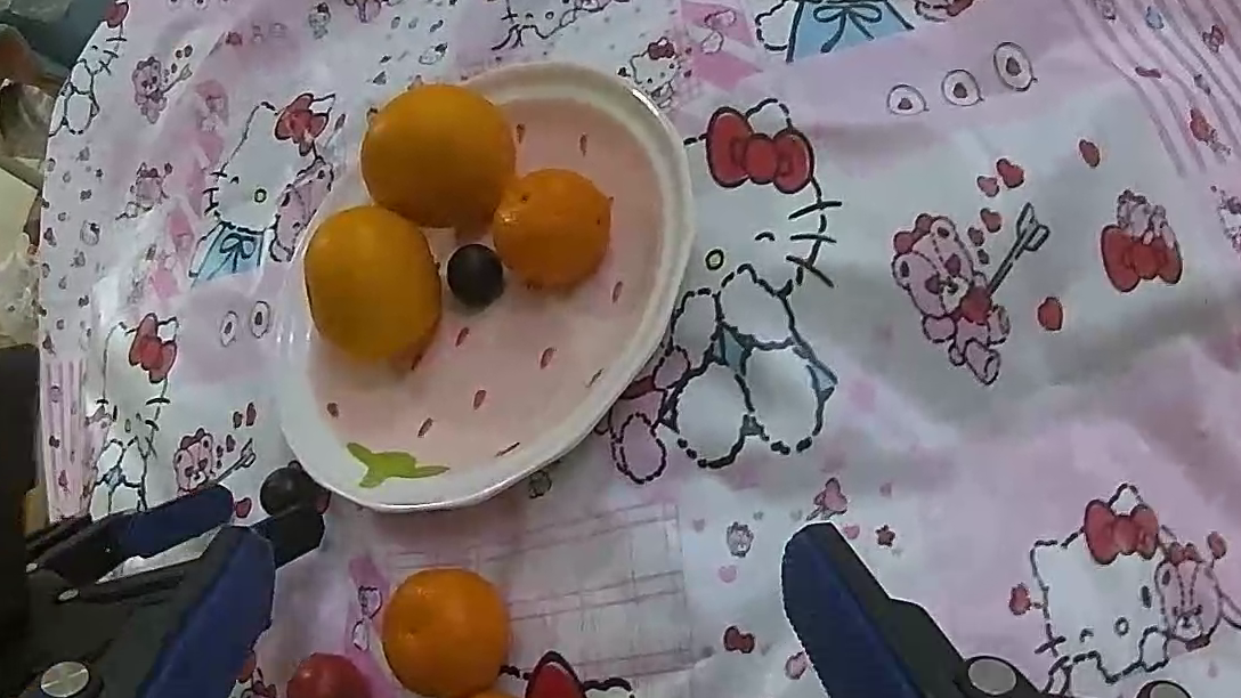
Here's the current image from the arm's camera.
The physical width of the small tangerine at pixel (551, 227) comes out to 0.042 m.
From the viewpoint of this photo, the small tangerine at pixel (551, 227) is 0.247 m away.
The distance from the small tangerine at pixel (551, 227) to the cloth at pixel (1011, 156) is 0.160 m.
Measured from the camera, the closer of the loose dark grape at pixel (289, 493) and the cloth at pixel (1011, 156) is the cloth.
